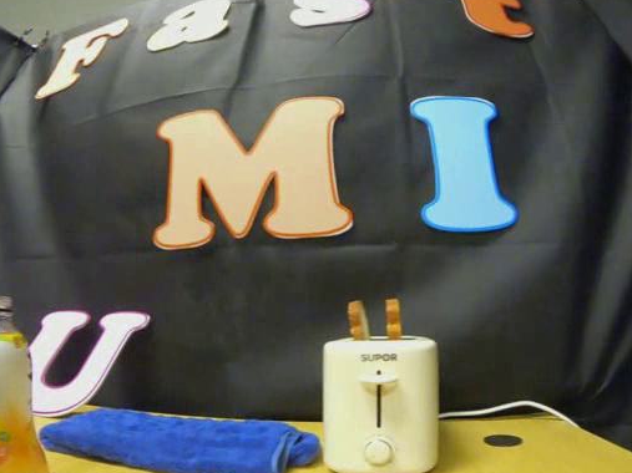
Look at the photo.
The camera sees the surface at (284,393) at a depth of 70.9 centimeters.
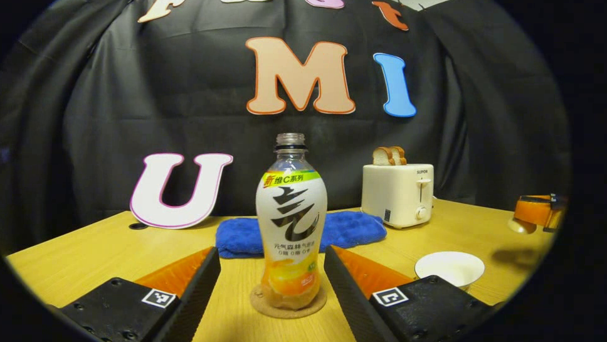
The camera sees the surface at (385,278) at a depth of 9.7 centimeters.
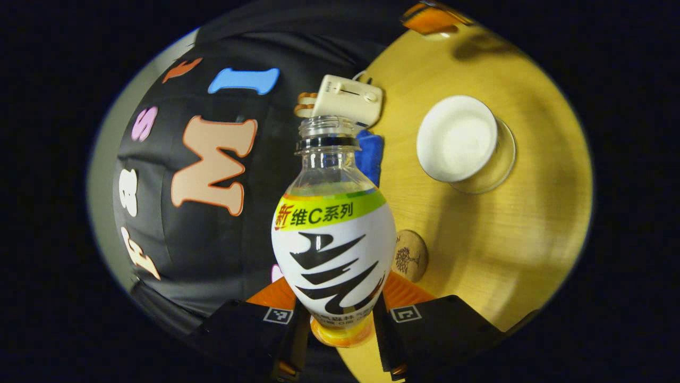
The camera sees the surface at (373,283) at a depth of 7.8 centimeters.
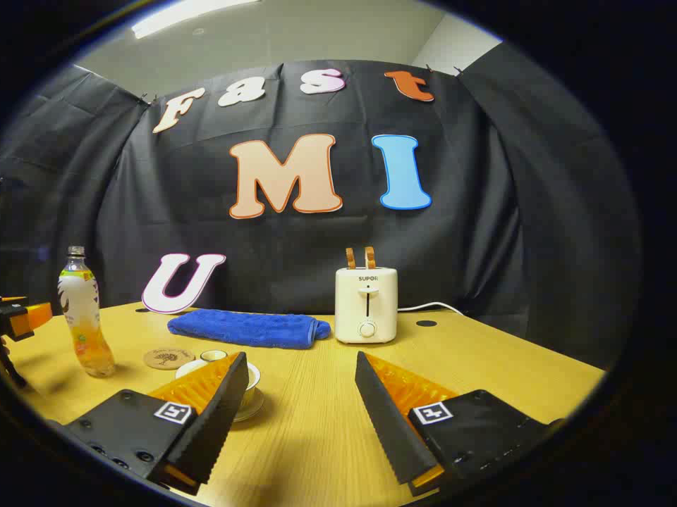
The camera sees the surface at (428,293) at a depth of 72.6 centimeters.
